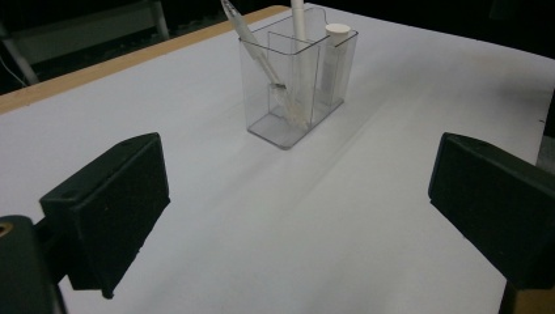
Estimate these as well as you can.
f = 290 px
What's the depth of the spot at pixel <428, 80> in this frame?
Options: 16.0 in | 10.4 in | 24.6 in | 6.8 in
16.0 in

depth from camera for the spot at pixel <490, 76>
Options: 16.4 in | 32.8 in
16.4 in

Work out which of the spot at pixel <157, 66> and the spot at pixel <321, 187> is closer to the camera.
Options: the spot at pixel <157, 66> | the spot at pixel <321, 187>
the spot at pixel <321, 187>

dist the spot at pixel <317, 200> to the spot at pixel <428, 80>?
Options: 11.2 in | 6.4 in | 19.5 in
11.2 in

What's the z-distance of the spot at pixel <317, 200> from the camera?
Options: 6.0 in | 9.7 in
9.7 in

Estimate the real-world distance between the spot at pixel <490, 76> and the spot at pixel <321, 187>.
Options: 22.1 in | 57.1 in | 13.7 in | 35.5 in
13.7 in

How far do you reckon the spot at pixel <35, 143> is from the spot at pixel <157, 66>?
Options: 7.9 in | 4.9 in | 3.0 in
7.9 in

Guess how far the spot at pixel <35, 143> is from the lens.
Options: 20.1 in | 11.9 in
11.9 in

